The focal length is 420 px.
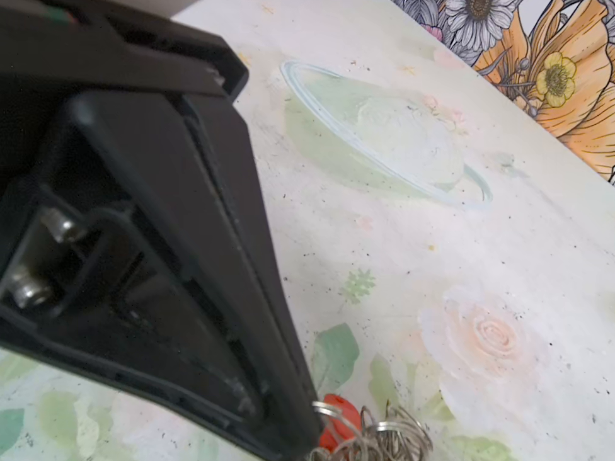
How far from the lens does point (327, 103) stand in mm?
476

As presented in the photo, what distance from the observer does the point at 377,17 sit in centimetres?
67.2

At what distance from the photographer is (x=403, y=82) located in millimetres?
548

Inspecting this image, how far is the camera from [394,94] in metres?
0.523

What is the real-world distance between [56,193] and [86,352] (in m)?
0.037

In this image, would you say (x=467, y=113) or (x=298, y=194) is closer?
(x=298, y=194)

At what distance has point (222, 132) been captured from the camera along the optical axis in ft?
0.347

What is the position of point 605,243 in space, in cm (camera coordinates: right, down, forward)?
(31.5, 1.2, 40.6)

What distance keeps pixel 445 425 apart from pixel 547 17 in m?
0.546

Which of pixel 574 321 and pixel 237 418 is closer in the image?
pixel 237 418

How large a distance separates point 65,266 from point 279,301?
0.048 metres

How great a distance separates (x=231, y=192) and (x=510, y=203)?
395 mm

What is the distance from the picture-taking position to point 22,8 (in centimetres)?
8.3

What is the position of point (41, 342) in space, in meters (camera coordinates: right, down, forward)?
(-0.058, 0.024, 0.103)

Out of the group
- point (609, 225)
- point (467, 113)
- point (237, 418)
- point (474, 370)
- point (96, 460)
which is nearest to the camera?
point (237, 418)

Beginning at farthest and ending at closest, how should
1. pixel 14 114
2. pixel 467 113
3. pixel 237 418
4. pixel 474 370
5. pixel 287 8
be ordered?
pixel 287 8, pixel 467 113, pixel 474 370, pixel 237 418, pixel 14 114

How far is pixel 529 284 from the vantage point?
1.139ft

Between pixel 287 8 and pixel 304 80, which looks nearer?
pixel 304 80

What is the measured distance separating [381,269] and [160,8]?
0.814ft

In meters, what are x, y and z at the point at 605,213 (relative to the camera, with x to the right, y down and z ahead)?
(0.342, -0.018, 0.443)

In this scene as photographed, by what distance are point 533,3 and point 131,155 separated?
0.658 m

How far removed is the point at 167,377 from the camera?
10.3 centimetres

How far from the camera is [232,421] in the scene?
0.101 meters
